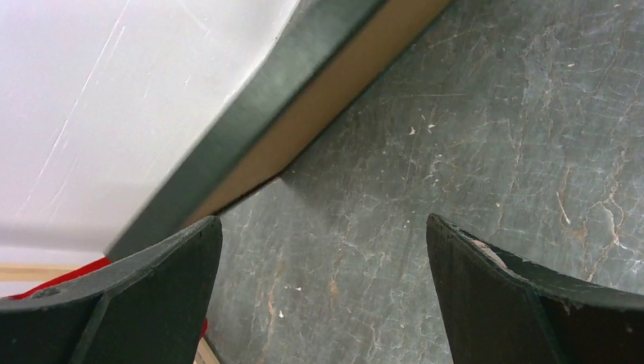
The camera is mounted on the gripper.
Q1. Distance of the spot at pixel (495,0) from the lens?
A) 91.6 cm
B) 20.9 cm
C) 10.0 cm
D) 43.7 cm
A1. D

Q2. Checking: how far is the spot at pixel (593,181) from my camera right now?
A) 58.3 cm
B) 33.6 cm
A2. B

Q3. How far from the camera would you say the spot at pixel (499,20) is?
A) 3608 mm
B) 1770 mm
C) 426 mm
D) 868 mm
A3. C

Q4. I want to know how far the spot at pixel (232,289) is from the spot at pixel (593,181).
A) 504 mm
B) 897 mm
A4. A

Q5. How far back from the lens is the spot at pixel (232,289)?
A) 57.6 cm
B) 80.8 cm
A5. A

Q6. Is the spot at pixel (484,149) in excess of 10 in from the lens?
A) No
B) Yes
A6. B

